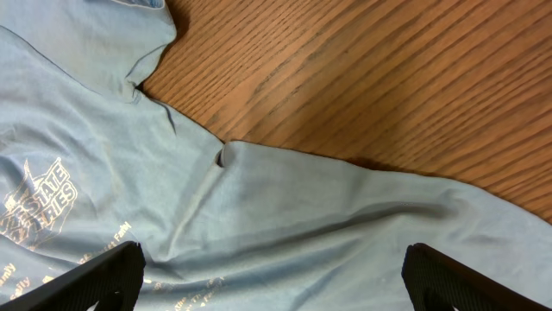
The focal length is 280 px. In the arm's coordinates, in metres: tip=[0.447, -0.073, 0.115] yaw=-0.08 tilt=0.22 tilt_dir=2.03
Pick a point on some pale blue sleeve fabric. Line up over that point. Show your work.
Pale blue sleeve fabric: at (274, 229)
Spot straight below the gripper: (292, 161)
Offset right in the picture ~ -0.013 m
Offset up in the picture ~ -0.057 m
Picture right, in the arm's axes = (cos(yaw), sin(yaw)) = (cos(-0.08), sin(-0.08)) = (0.997, -0.080)
Picture up, in the arm's axes = (-sin(yaw), cos(yaw)) = (0.080, 0.997)
Move = offset right * picture right + offset up * picture up = -0.013 * (0.997, -0.080) + (-0.057) * (0.080, 0.997) = (-0.018, -0.056) m
New position = tip + move = (0.447, -0.073) + (-0.018, -0.056) = (0.429, -0.129) m
Length of the move = sqrt((-0.018)**2 + (-0.056)**2) = 0.059 m
Lined up already (within 0.02 m)? 0.059 >= 0.02, so no
